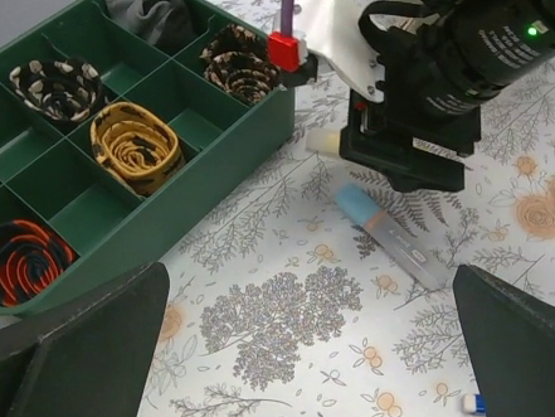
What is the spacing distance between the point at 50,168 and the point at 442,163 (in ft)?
1.04

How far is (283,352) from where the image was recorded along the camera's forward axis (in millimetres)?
380

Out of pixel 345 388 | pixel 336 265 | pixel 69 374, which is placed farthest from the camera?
pixel 336 265

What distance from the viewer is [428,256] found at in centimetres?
39.6

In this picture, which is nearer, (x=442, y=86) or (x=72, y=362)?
(x=72, y=362)

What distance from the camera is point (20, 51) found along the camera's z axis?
471mm

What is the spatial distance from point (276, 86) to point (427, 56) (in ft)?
0.63

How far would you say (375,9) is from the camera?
0.30m

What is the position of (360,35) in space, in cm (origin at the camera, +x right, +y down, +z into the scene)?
(5.3, -11.0, 31.2)

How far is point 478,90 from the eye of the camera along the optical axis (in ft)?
0.92

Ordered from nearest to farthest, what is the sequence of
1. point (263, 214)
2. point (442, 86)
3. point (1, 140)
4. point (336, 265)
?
point (442, 86) → point (336, 265) → point (263, 214) → point (1, 140)

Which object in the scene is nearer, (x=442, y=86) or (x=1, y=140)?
(x=442, y=86)

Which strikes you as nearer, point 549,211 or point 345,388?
point 345,388

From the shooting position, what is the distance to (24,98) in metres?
0.45

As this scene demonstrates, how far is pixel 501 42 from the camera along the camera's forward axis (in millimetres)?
246

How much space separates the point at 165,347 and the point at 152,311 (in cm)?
26.7

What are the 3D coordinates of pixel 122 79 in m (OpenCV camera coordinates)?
(-0.164, -0.137, 0.539)

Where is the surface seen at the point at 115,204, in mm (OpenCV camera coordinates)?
(-146, -3, 460)

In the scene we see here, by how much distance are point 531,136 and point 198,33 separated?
13.59 inches

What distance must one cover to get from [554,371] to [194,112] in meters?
0.46

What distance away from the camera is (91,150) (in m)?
0.43

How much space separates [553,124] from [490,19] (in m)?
0.28

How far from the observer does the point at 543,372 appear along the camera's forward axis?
0.09m
